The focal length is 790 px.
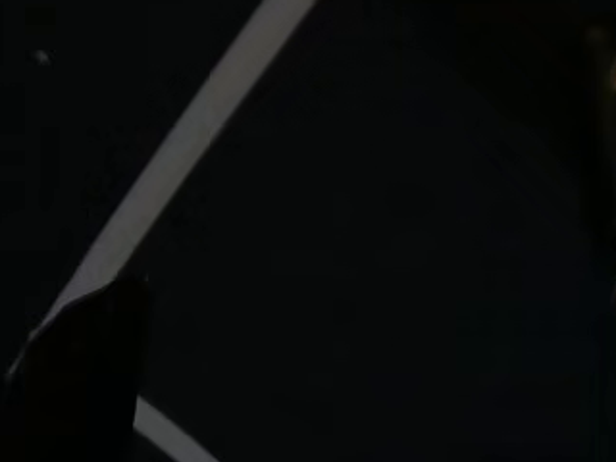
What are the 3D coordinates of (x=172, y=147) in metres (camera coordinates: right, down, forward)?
(-0.112, -0.071, 0.659)

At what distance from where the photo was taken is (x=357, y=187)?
2.100 feet

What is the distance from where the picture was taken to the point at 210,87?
0.64 m

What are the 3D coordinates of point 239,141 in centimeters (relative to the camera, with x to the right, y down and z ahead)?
(-5.5, -7.4, 64.7)

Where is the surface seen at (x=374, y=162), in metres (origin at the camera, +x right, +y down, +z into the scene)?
(0.054, -0.056, 0.630)

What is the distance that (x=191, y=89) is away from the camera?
0.64m

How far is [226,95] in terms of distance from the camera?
63.4 centimetres

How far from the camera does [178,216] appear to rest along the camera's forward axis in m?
0.68

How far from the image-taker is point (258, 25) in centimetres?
61.0

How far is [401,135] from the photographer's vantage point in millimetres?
617

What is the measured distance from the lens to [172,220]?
2.247ft

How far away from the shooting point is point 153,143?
2.177ft
